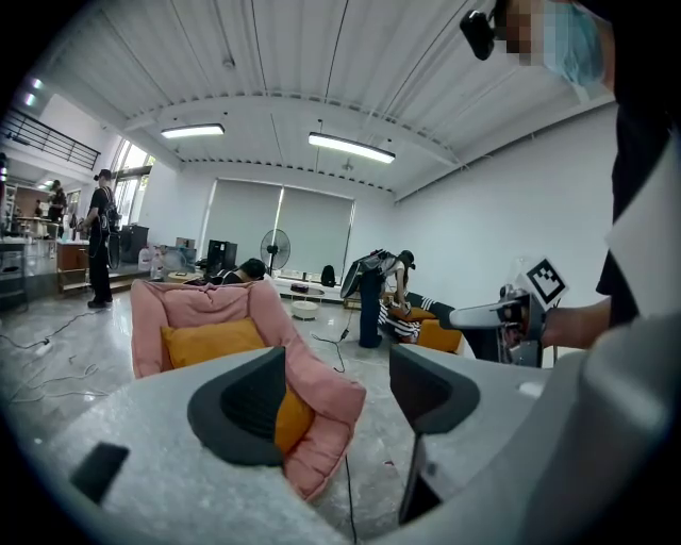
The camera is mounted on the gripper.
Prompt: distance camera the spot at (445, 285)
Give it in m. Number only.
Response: 2.20

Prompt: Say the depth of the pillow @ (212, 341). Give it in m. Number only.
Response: 0.42

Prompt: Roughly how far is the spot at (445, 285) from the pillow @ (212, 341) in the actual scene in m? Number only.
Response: 2.71

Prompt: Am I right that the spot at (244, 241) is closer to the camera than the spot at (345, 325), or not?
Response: Nope.

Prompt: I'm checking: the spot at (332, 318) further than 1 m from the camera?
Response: Yep.

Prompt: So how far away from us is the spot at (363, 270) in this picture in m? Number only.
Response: 1.69

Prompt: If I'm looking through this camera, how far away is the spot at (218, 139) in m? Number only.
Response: 2.11

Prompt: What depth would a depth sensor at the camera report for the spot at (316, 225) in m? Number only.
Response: 3.74

